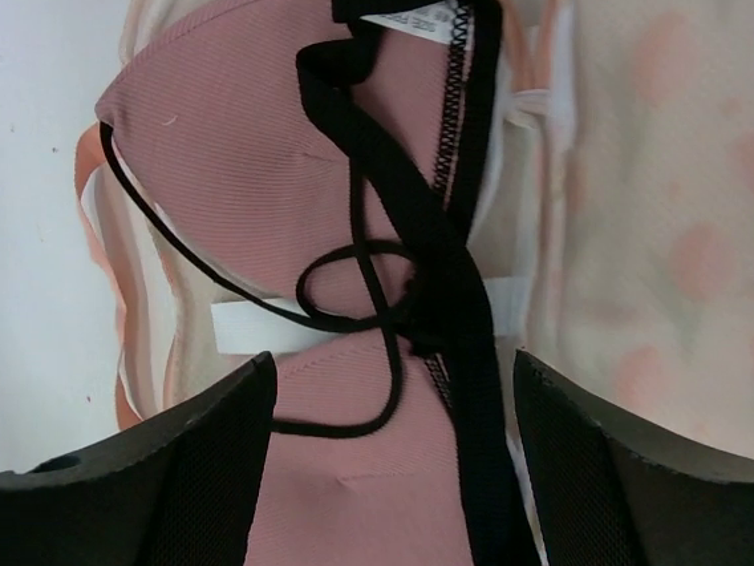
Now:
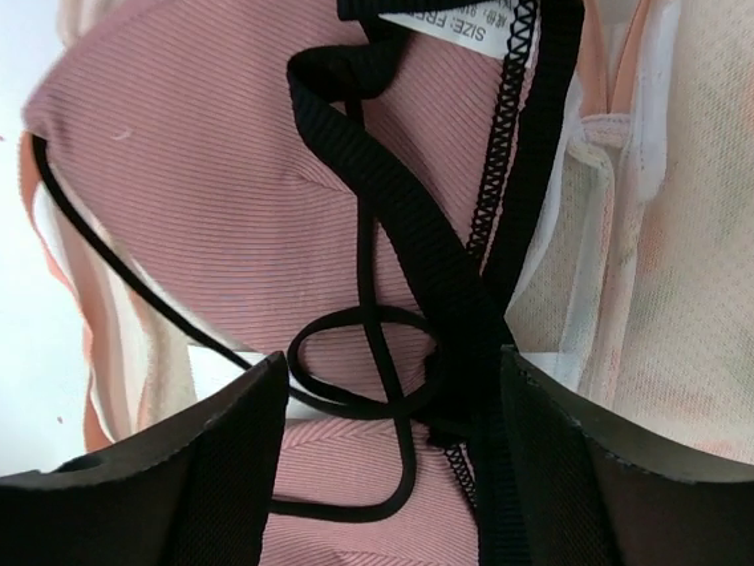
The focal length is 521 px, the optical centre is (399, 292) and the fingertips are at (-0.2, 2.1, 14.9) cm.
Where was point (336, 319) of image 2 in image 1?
[334, 255]
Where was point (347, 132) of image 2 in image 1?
[339, 104]
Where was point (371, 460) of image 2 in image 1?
[365, 373]
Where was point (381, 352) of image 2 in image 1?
[371, 278]
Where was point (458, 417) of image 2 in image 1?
[433, 330]
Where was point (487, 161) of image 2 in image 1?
[443, 120]
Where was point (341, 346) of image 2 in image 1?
[338, 274]
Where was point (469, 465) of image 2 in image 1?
[445, 372]
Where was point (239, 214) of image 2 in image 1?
[257, 179]
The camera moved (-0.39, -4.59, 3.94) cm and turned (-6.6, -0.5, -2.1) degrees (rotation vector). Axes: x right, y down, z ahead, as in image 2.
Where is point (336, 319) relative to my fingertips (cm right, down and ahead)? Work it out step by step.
Match in image 1: (334, 255)
Lens distortion: small
Corrected for the turn = (334, 255) rotated by (6.6, 0.5, 2.1) degrees = (340, 192)
Shift in y = 192 - 319 = -127 px
Pixels from centre = 192 - 292 = -100 px
Depth = (focal length · move down - pixels from centre · move ahead) / shift = (521 · (-4.59) - (-100) · 3.94) / (-127) = (-2391.39 - (-394)) / (-127) = -1997.39 / (-127) = 15.7 cm
Right of the camera = (x - centre x) · depth / focal length = (336 - 399) · 15.7 / 521 = -1.9 cm
Down from the camera = (y - centre y) · depth / focal length = (319 - 292) · 15.7 / 521 = 0.8 cm
From the fingertips = (right, down, depth) - fingertips = (-1.9, 0.8, 15.7) - (-0.2, 2.1, 14.9) = (-1.7, -1.3, 0.8) cm
Is that point where the fingertips would close? maybe
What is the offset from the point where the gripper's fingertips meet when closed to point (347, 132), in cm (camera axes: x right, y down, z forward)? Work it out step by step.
Match in image 1: (339, 104)
Lens distortion: small
Corrected for the turn = (339, 104) rotated by (6.6, 0.5, 2.1) degrees = (349, 31)
Shift in y = 31 - 132 = -101 px
Pixels from centre = 31 - 292 = -261 px
Depth = (focal length · move down - pixels from centre · move ahead) / shift = (521 · (-4.59) - (-261) · 3.94) / (-101) = (-2391.39 - (-1028.34)) / (-101) = -1363.05 / (-101) = 13.5 cm
Right of the camera = (x - centre x) · depth / focal length = (347 - 399) · 13.5 / 521 = -1.3 cm
Down from the camera = (y - centre y) · depth / focal length = (132 - 292) · 13.5 / 521 = -4.1 cm
From the fingertips = (right, down, depth) - fingertips = (-1.3, -4.1, 13.5) - (-0.2, 2.1, 14.9) = (-1.1, -6.2, -1.4) cm
Is that point where the fingertips would close? no
